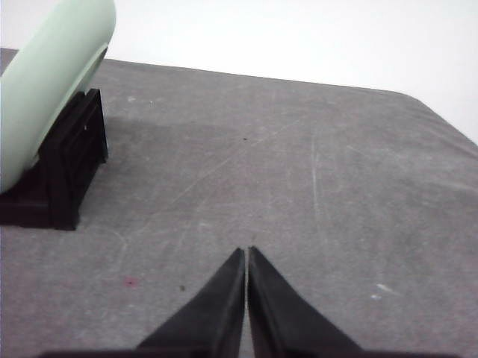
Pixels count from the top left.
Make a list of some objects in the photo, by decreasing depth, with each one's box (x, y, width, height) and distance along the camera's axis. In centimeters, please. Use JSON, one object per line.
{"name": "black stand", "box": [0, 90, 108, 140], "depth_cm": 25.9}
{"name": "pale green cylinder", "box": [0, 0, 116, 192], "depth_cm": 20.6}

